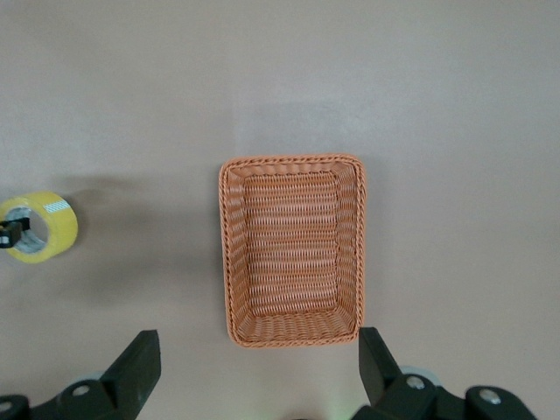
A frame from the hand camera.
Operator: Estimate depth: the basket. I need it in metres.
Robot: 0.642 m
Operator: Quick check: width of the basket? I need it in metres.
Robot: 0.241 m
